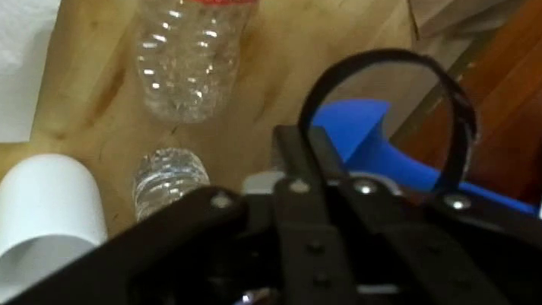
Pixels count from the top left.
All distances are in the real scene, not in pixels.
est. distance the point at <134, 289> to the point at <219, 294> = 3 cm
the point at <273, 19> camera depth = 42 cm
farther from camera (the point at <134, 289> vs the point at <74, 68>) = the point at <74, 68>
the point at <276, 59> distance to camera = 44 cm
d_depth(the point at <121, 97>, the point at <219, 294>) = 29 cm
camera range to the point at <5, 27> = 33 cm
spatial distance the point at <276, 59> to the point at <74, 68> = 16 cm
